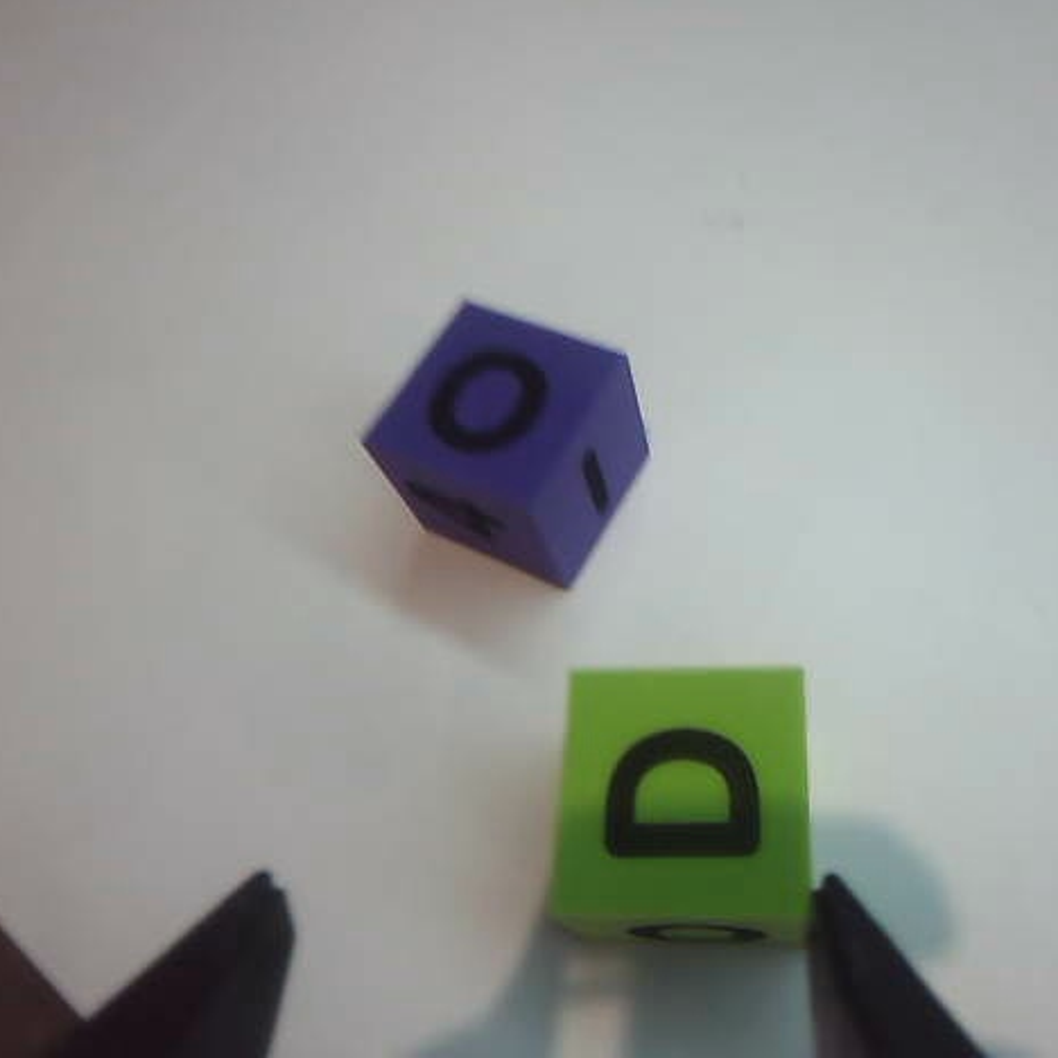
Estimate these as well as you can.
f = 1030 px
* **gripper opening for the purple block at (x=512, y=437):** 3 in.
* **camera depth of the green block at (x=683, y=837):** 8 in.
